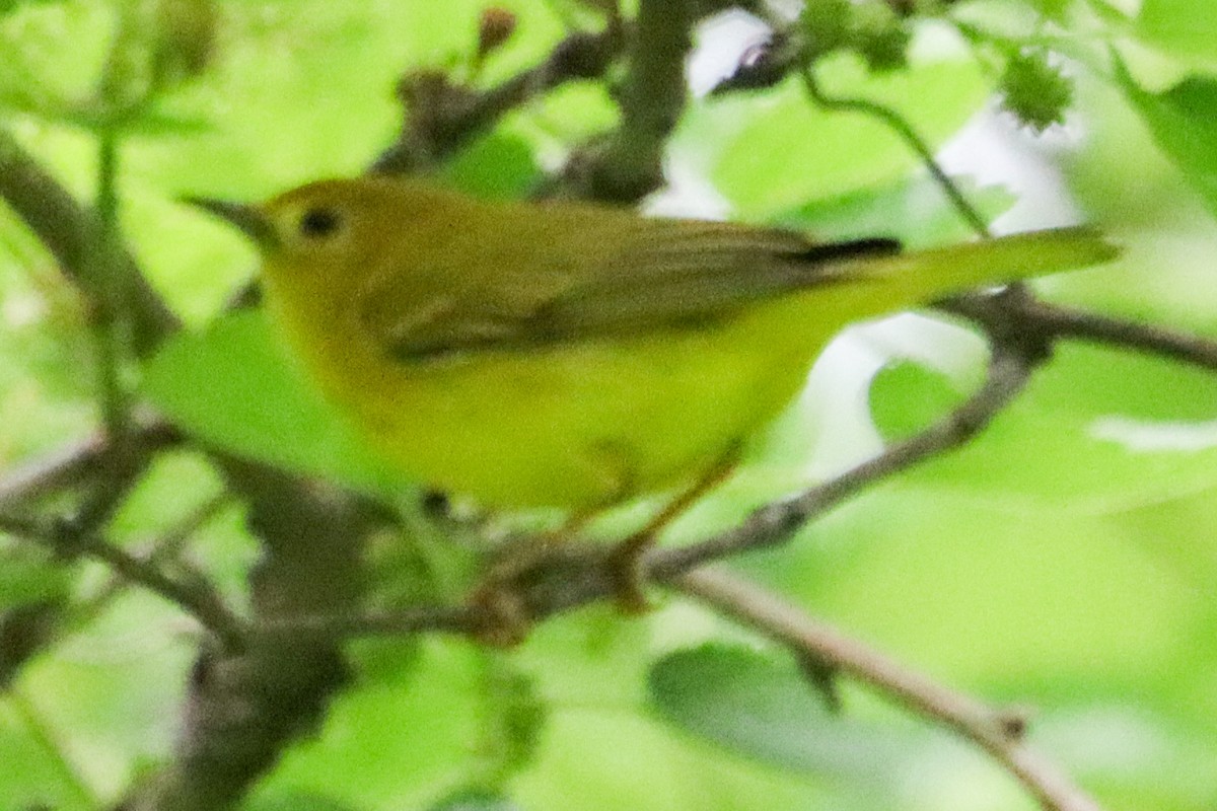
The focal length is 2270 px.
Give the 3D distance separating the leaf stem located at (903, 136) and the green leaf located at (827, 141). Just about 3.2 cm.
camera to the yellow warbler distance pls Depth: 31.5 cm.
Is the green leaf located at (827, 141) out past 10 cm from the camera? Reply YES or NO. YES
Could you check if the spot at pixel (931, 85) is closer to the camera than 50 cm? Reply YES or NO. YES
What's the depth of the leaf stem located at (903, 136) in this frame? About 27.1 cm from the camera.
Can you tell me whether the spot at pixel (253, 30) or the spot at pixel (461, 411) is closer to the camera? Going with the spot at pixel (253, 30).
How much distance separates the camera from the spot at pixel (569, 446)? About 30.7 cm.
